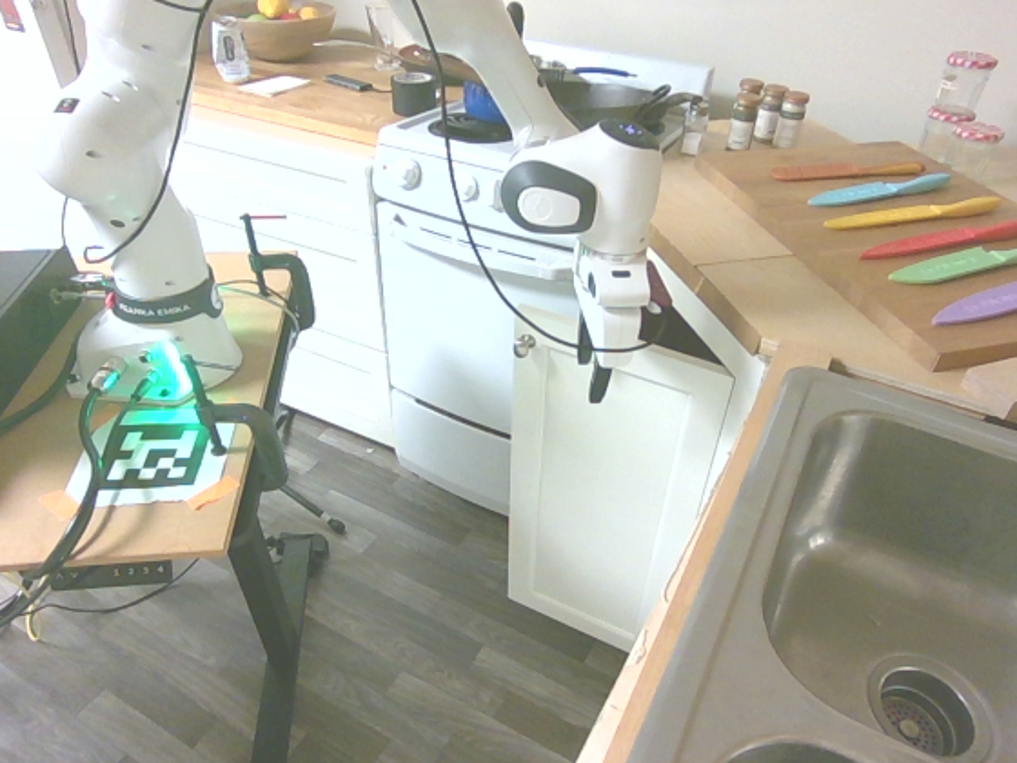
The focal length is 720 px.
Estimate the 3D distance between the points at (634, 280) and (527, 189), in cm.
15.9
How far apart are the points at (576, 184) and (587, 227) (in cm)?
5.3
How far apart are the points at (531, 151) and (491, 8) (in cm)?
14.6
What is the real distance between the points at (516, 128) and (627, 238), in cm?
19.9
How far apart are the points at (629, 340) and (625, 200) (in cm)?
15.8
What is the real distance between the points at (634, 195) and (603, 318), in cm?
13.9
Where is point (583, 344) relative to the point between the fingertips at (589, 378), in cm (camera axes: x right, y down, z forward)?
-0.7, -4.8, 0.7
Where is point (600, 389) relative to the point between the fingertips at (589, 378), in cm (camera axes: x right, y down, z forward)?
1.0, 1.5, -4.8
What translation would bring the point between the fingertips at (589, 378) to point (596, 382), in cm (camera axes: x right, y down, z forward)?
0.4, 0.5, -6.0
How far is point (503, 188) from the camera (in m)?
0.793
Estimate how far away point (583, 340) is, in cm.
99.0
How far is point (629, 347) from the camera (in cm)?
83.6
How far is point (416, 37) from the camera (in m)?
0.710
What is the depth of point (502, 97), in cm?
83.7
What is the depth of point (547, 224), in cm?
79.5
